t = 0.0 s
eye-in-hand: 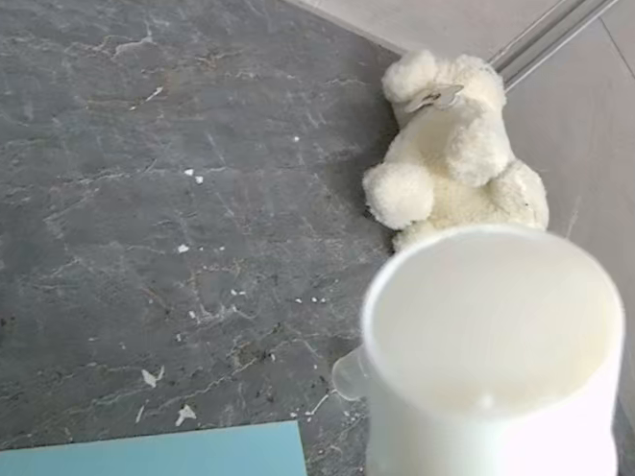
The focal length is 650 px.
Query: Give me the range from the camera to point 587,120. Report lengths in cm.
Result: 77.8 cm.
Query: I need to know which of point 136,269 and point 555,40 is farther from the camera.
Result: Point 555,40.
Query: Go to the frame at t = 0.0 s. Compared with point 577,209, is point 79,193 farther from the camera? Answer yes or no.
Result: No.
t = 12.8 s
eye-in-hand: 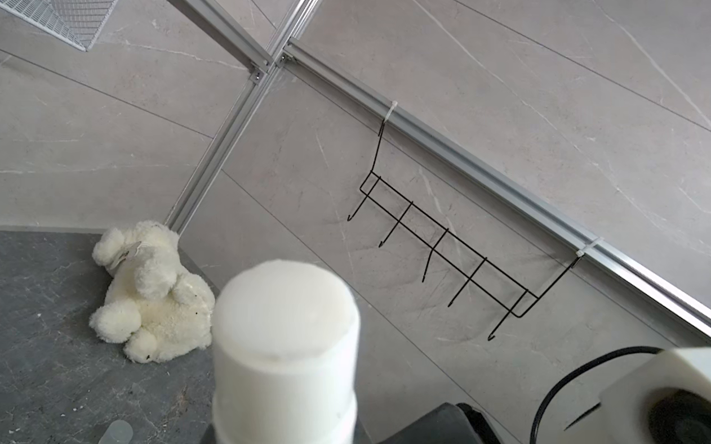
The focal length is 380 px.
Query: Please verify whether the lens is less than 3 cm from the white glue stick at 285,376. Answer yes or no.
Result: No.
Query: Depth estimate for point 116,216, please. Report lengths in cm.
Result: 67.5 cm.
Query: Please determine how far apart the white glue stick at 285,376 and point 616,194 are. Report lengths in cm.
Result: 72.8 cm.
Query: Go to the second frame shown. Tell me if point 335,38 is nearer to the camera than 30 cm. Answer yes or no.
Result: No.
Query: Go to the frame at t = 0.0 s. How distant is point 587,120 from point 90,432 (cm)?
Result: 66.3 cm.
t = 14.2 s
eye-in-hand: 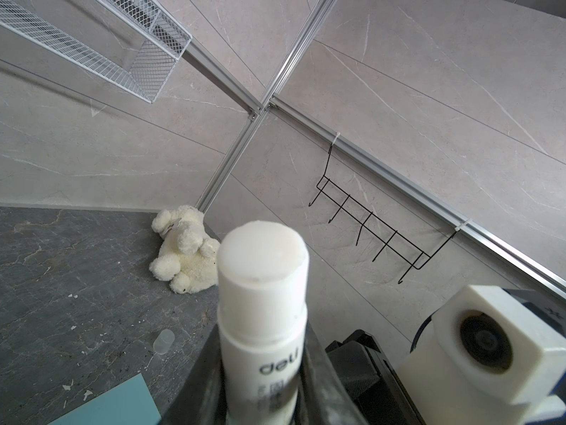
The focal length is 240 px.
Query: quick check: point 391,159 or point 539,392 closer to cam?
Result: Point 539,392.
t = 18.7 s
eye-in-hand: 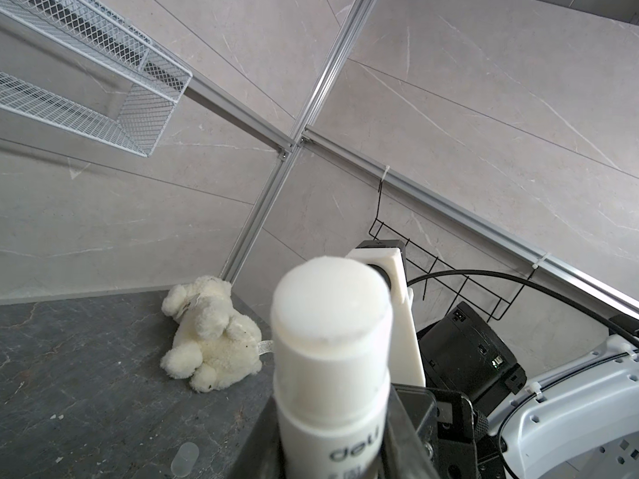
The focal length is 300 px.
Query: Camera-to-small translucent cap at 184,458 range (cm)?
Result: 41.0 cm.
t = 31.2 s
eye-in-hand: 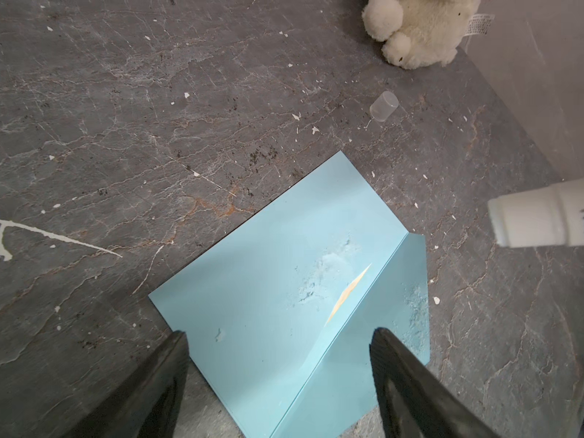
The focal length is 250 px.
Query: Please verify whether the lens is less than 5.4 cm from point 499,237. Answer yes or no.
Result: No.
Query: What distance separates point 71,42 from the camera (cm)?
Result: 19.0 cm.
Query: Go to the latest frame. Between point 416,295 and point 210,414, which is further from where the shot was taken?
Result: Point 416,295.
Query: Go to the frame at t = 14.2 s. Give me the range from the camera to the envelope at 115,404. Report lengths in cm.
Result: 29.3 cm.
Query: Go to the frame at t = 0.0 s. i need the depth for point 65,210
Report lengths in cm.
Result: 37.8 cm.
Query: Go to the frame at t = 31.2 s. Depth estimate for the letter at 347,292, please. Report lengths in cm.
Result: 21.1 cm.
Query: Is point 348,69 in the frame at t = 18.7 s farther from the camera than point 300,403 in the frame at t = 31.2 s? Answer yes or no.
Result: Yes.
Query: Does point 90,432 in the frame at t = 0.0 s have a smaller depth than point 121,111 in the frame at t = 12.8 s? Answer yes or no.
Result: Yes.
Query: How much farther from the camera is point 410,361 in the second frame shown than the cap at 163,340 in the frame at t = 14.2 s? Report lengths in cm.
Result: 34.2 cm.
